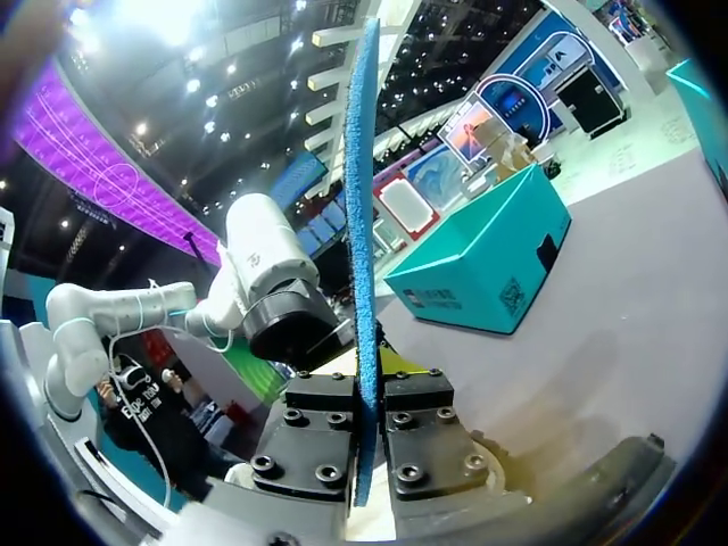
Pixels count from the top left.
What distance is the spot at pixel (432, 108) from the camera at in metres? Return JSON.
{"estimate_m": 7.42}
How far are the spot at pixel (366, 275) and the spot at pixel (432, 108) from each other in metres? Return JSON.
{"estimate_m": 9.56}
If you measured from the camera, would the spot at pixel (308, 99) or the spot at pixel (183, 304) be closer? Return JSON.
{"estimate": "spot at pixel (183, 304)"}
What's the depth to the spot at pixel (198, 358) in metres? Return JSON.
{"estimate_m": 3.83}
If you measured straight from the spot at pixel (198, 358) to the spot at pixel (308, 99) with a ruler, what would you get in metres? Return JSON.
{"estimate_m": 7.18}
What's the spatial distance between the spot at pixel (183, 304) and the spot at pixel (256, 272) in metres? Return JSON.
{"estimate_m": 0.42}
